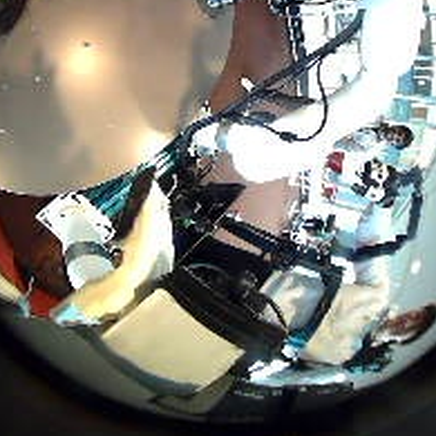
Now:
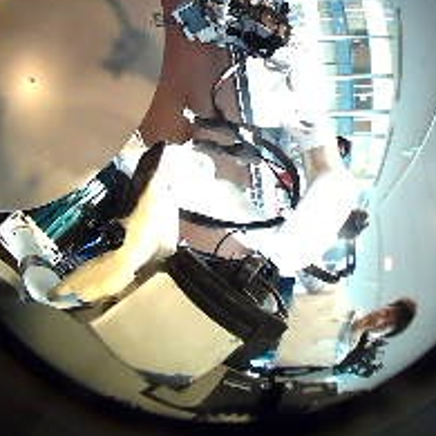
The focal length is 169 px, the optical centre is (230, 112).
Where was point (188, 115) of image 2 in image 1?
[247, 85]
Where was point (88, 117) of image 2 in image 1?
[155, 83]
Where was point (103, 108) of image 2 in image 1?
[172, 73]
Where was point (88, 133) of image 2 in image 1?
[155, 101]
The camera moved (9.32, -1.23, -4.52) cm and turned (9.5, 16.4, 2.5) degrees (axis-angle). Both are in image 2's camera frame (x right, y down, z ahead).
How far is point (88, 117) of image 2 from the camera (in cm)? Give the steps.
In image 1: (155, 83)
Lens distortion: too large to triangulate
Depth ≈ 34.2 cm
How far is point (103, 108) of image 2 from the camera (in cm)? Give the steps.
In image 1: (172, 73)
Lens distortion: too large to triangulate
Depth ≈ 38.4 cm
